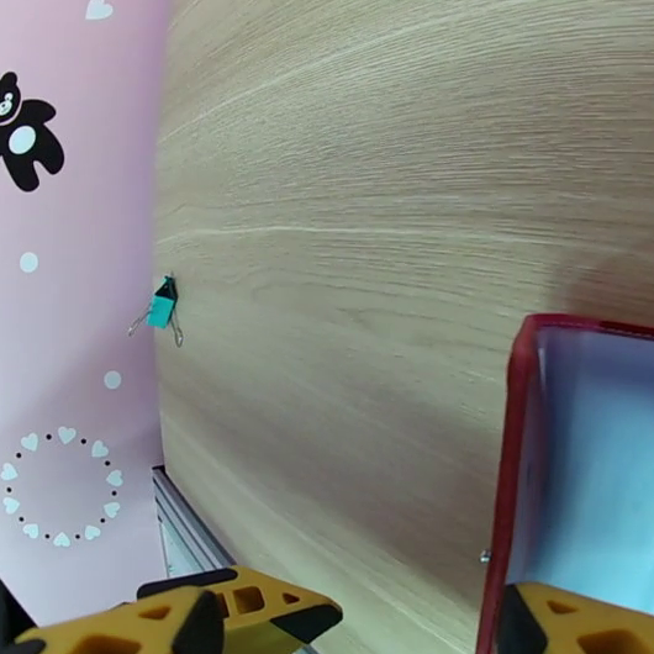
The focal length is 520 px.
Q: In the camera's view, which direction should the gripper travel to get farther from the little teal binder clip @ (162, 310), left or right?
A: right
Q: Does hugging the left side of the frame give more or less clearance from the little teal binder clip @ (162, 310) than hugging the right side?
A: less
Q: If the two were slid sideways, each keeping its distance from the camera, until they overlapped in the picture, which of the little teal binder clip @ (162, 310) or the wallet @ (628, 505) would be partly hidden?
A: the little teal binder clip
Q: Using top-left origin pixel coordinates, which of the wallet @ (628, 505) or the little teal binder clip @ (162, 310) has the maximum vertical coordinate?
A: the wallet
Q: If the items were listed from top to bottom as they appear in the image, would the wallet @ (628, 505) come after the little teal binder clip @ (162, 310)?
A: yes
